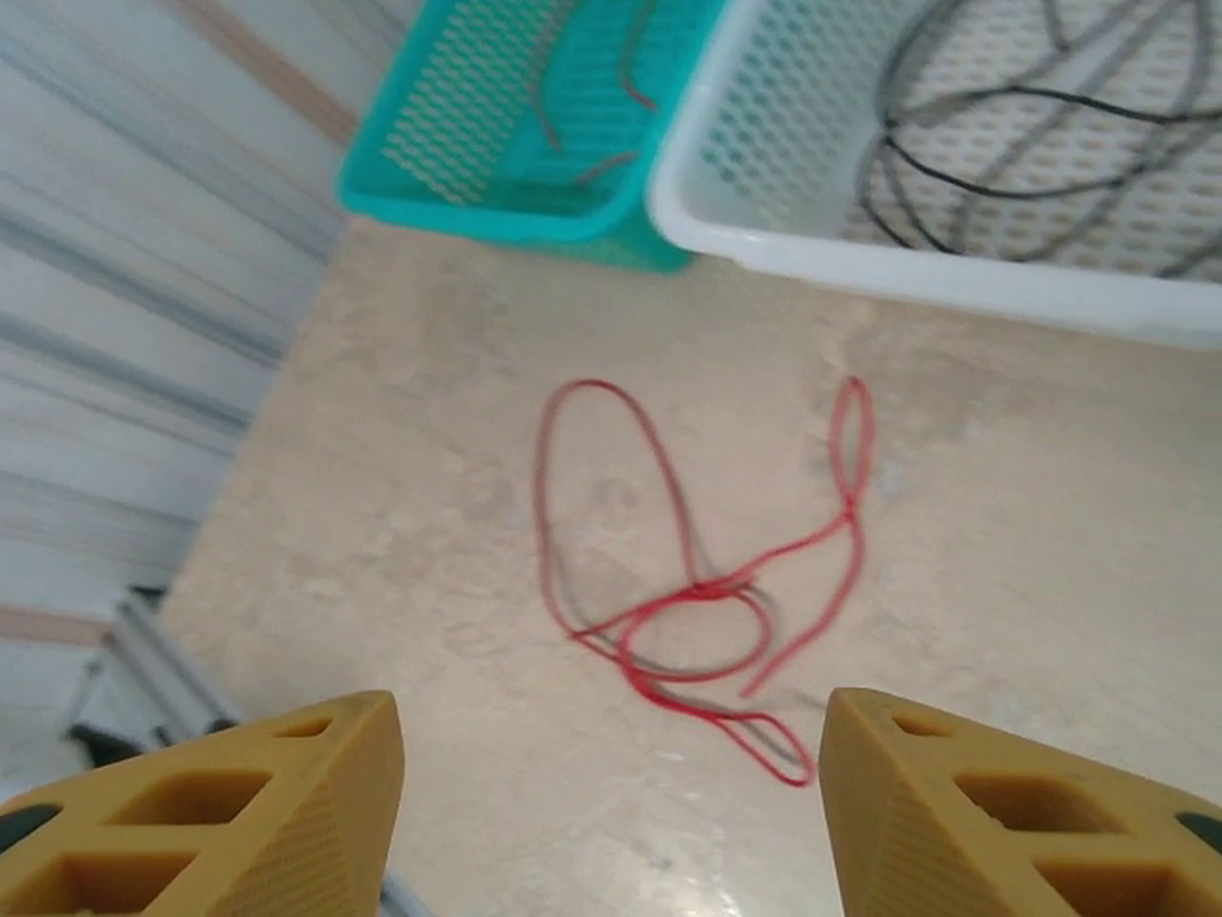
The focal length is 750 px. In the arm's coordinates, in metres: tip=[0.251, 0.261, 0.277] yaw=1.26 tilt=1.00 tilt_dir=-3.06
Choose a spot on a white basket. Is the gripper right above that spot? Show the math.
White basket: at (753, 186)
Going straight down, the gripper lands at: (958, 771)
Offset right in the image: about -0.037 m
Offset up in the image: about 0.264 m
Image right, in the arm's axes = (cos(yaw), sin(yaw)) = (cos(1.26), sin(1.26)) = (0.306, 0.952)
Image up, in the arm's axes = (-sin(yaw), cos(yaw)) = (-0.952, 0.306)
Move = offset right * image right + offset up * image up = -0.037 * (0.306, 0.952) + 0.264 * (-0.952, 0.306) = (-0.263, 0.046) m
New position = tip + move = (0.251, 0.261) + (-0.263, 0.046) = (-0.012, 0.307) m
Length of the move = sqrt((-0.263)^2 + 0.046^2) = 0.267 m
Lined up (within 0.02 m)? 0.267 >= 0.02, so no
